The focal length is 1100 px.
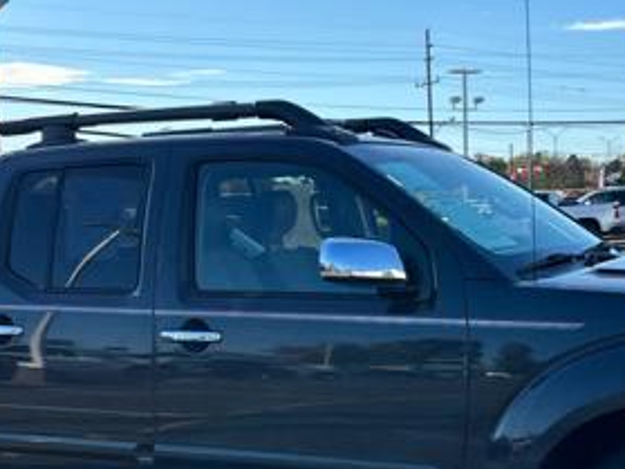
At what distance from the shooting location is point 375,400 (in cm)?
375

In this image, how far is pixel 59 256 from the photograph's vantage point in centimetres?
450

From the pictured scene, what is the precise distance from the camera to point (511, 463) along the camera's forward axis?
3.54m

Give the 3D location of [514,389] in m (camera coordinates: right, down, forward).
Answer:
(0.66, 0.51, 3.57)

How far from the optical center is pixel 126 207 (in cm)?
440

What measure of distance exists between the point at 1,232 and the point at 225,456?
1.43 meters

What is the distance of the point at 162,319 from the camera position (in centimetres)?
413

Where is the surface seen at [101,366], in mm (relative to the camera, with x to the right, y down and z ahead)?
(-811, 511, 4228)

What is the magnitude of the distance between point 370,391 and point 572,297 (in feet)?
2.47

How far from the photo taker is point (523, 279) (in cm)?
371

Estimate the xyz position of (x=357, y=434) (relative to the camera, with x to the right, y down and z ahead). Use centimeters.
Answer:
(16, 69, 377)

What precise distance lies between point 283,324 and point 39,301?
1.13 m

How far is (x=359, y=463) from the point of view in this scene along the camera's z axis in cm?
377

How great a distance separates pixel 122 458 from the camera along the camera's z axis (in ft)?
13.8

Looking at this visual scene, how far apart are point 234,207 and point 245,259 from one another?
22 centimetres

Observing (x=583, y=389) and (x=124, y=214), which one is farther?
(x=124, y=214)

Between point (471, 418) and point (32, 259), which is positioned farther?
point (32, 259)

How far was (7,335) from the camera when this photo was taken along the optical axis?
4.44m

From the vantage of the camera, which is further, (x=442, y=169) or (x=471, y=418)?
(x=442, y=169)

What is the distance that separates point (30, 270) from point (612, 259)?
2.35 m

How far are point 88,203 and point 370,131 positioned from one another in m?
1.27
